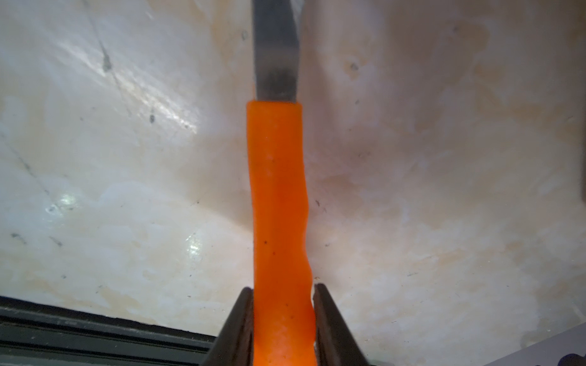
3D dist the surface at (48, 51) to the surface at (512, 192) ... 21.4 cm
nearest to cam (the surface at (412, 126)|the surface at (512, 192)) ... the surface at (412, 126)
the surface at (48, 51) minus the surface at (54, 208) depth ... -2.8 cm
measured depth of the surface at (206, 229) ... 10.7 cm
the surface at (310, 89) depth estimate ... 7.8 cm
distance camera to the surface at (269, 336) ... 7.9 cm
